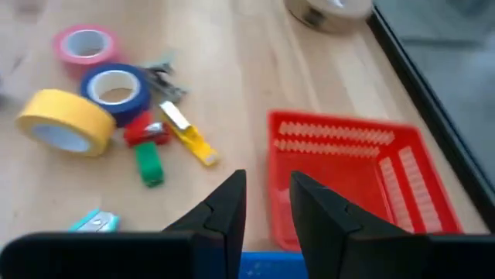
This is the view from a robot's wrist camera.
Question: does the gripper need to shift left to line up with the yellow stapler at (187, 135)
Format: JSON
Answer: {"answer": true}

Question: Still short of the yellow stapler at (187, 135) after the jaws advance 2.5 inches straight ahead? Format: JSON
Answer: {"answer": true}

